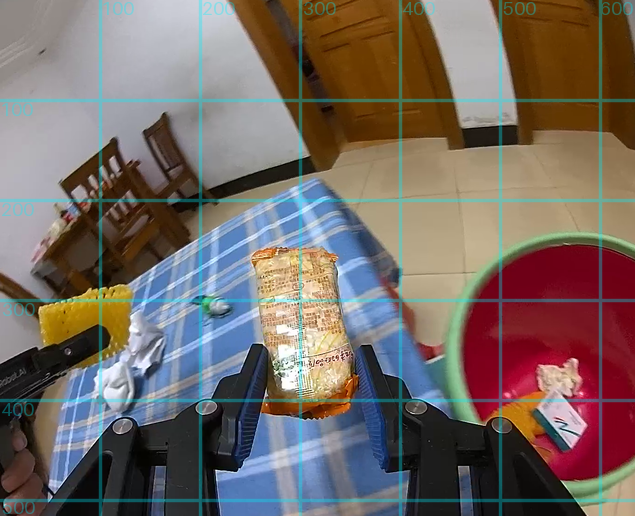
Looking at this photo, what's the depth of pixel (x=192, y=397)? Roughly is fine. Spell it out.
twenty-three centimetres
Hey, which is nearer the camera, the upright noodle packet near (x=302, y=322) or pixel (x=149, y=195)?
the upright noodle packet near (x=302, y=322)
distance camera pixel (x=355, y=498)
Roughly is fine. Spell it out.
twelve centimetres
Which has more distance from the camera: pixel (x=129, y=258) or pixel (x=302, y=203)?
pixel (x=129, y=258)
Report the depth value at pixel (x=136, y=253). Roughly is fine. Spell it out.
one hundred thirty-four centimetres
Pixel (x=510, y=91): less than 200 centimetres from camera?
yes
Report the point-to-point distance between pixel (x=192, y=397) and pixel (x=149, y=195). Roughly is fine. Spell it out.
one hundred fifty-nine centimetres
